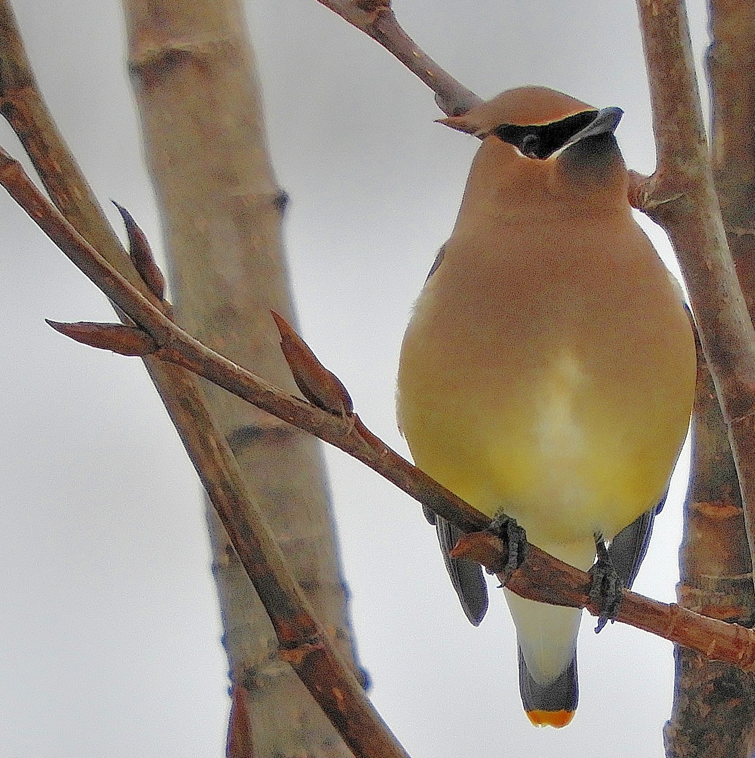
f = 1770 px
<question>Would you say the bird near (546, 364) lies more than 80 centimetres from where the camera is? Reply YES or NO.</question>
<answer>NO</answer>
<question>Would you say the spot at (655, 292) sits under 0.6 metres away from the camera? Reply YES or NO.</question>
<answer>YES</answer>
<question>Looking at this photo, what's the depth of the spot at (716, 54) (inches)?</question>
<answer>Approximately 14.8 inches</answer>
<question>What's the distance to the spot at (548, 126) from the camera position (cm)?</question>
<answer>Approximately 38.6 centimetres</answer>
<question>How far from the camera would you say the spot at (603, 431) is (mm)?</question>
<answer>Approximately 389 millimetres</answer>
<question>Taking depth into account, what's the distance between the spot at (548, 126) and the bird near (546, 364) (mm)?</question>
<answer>Approximately 52 millimetres</answer>
